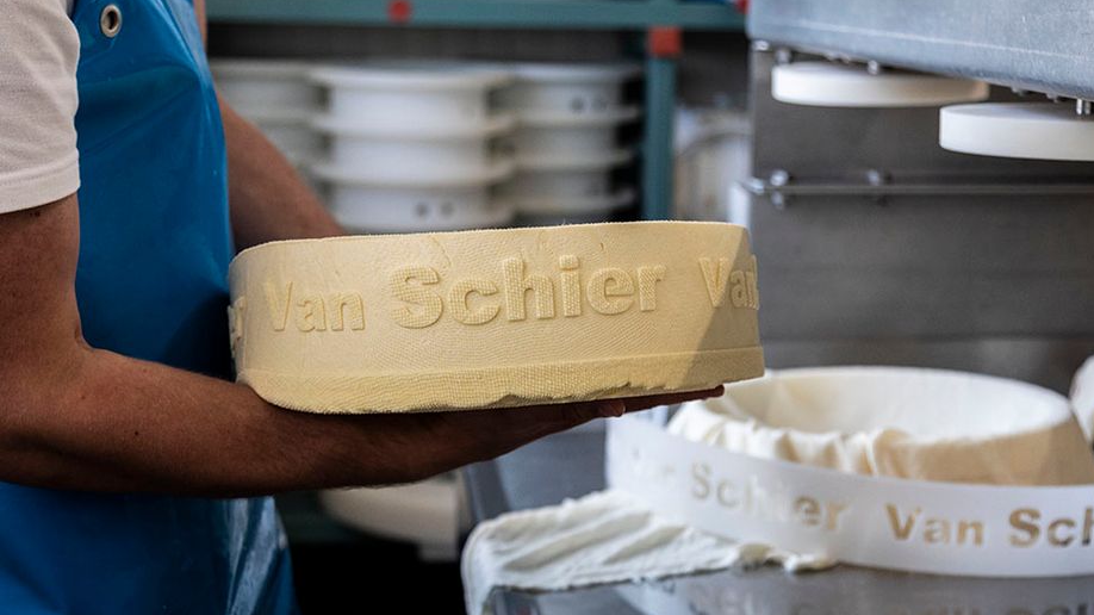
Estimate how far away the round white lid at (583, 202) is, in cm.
280.9
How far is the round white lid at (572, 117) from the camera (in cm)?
270.9
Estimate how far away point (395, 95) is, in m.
2.549
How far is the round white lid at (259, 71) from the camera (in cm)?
270.9
